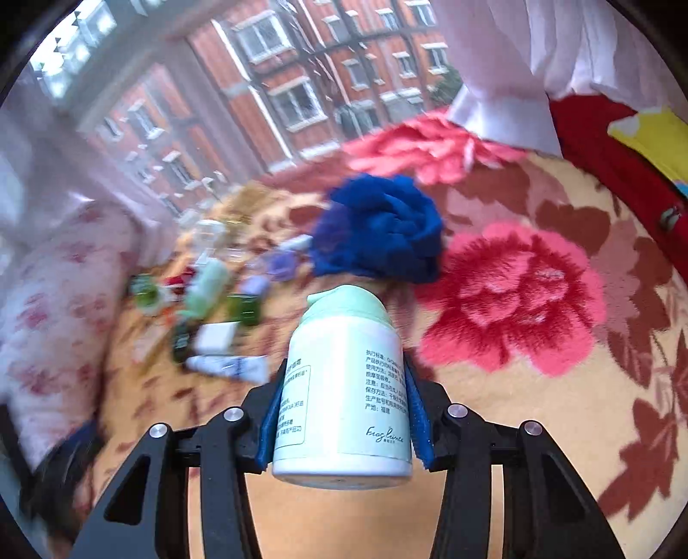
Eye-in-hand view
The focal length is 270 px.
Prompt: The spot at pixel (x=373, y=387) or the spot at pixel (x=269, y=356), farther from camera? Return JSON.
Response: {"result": "spot at pixel (x=269, y=356)"}

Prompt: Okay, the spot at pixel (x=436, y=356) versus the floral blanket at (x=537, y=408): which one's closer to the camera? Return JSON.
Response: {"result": "floral blanket at (x=537, y=408)"}

